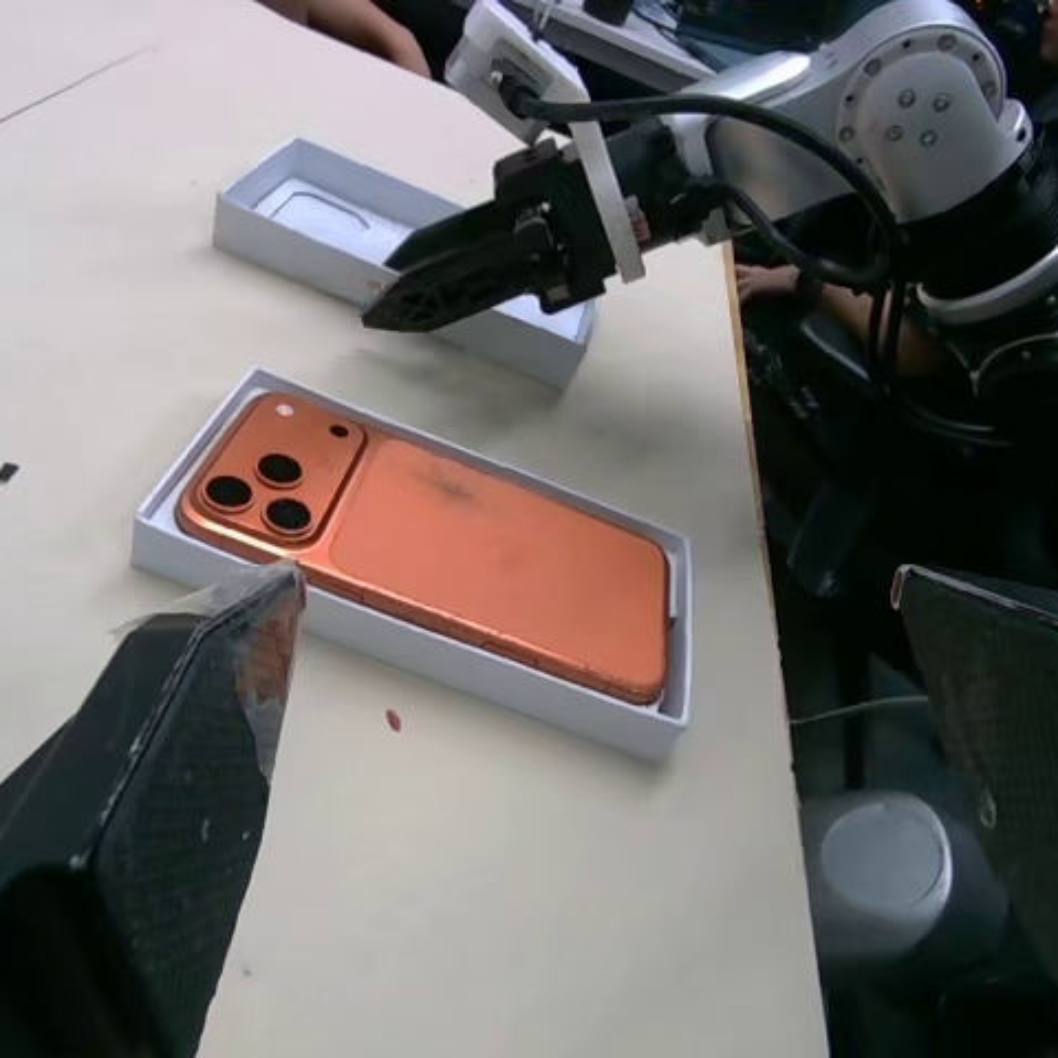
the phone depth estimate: 0.272 m
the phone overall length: 0.154 m
